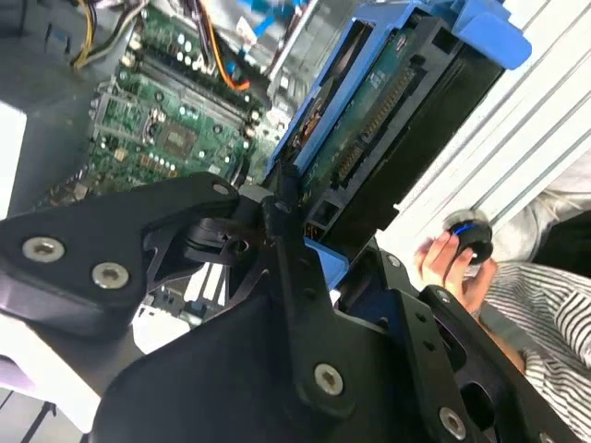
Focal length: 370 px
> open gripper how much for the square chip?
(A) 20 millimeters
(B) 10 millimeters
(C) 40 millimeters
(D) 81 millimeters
(C)
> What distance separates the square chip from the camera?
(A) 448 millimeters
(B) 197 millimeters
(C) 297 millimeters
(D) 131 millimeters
(A)
